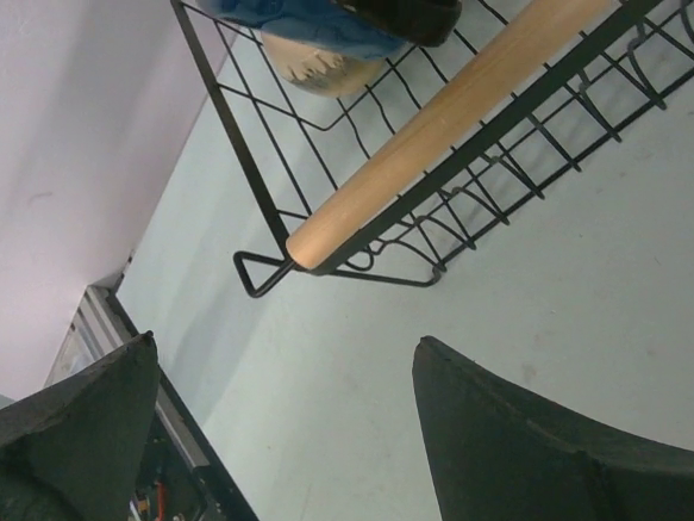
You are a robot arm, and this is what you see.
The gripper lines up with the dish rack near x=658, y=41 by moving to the right.
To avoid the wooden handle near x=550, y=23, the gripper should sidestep left.
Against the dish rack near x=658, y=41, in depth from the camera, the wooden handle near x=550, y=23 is closer.
